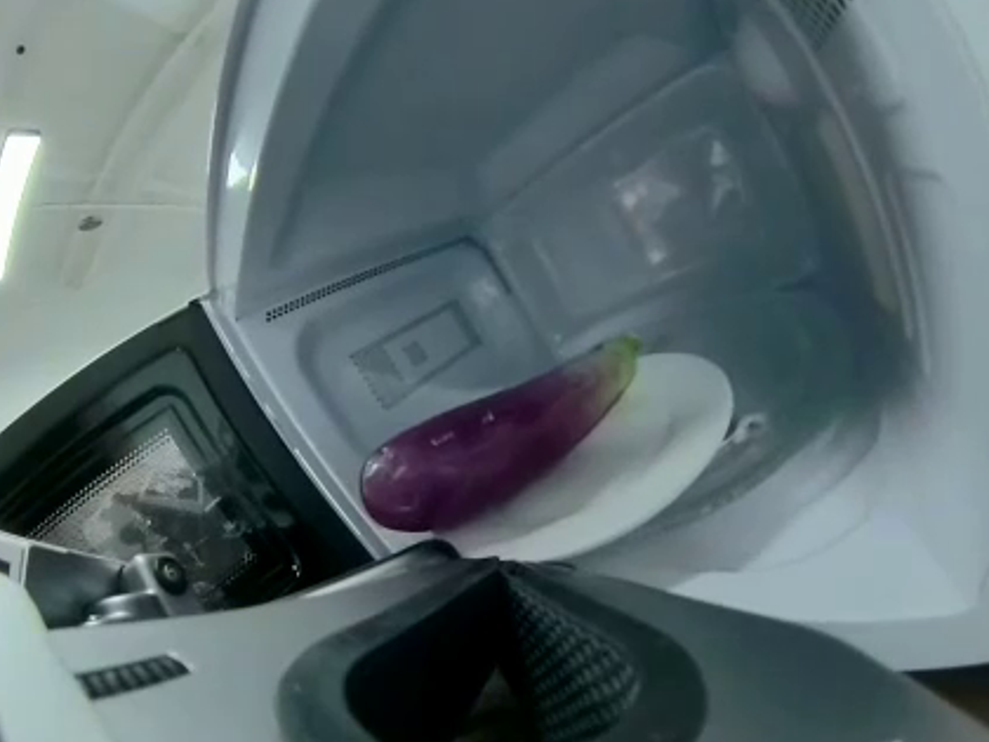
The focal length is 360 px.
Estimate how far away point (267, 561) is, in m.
0.201
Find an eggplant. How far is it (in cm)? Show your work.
Location: (458, 465)
Opposite edges: (490, 397), (529, 485)
Size in the image = sqrt((529 - 490)^2 + (485 - 397)^2) = 96 px
Physical size ≈ 4.1 cm
Depth = focal length * physical size / size in the image = 360 * 4.1 / 96 = 15.4 cm
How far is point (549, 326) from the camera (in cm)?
38.2
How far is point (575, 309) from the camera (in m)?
0.363
